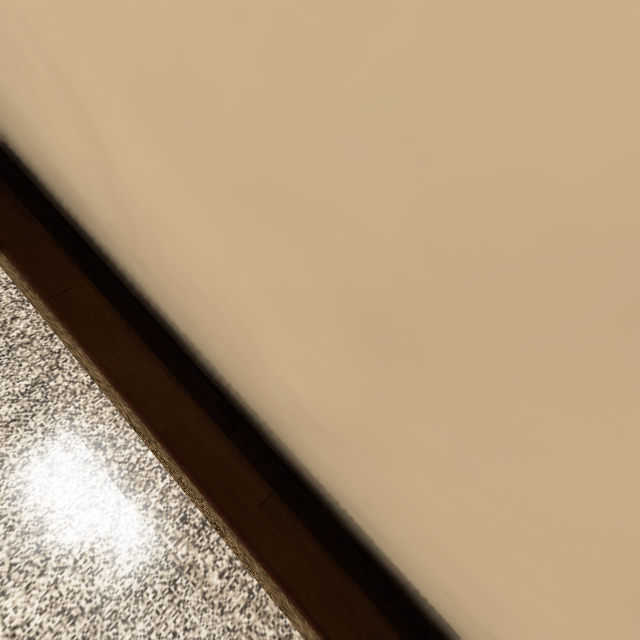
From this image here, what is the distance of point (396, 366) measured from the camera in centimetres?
14.7

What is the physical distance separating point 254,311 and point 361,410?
13.3 cm

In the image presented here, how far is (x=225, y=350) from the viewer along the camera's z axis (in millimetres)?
511

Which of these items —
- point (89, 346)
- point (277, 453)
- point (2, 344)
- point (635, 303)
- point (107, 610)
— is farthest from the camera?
point (89, 346)

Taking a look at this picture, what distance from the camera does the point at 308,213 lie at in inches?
4.76

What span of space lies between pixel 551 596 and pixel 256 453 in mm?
1380

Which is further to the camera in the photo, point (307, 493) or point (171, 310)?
point (307, 493)

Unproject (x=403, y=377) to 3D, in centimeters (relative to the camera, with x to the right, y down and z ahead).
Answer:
(4.7, 3.2, 14.9)

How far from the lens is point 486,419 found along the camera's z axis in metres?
0.123

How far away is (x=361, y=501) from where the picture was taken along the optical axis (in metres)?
0.489

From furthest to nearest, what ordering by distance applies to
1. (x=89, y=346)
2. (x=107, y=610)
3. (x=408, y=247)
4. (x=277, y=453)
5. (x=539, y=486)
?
(x=89, y=346), (x=277, y=453), (x=107, y=610), (x=539, y=486), (x=408, y=247)

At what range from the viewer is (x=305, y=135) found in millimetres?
97

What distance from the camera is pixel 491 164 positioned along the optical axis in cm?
6.5

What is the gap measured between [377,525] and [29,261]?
7.296 ft

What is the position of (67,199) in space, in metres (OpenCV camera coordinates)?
(-0.799, -0.381, 0.839)

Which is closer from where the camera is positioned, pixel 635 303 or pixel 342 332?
pixel 635 303

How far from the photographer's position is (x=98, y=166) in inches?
12.90

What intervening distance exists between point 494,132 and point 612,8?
21mm

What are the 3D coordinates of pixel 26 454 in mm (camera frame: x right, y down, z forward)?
(-600, 275, 542)

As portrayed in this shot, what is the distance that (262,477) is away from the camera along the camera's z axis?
1389mm

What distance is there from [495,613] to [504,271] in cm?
46.7

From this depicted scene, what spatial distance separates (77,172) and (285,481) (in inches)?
56.15

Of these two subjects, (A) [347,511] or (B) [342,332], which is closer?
(B) [342,332]
